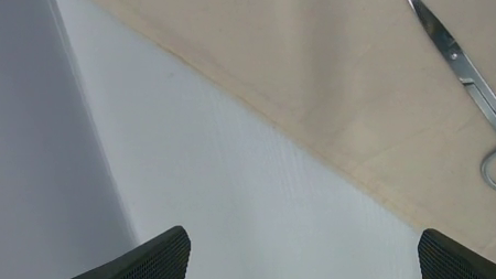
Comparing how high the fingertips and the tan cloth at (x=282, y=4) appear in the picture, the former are lower.
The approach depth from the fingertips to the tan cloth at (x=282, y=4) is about 0.156m.
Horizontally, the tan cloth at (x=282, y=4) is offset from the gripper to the left.
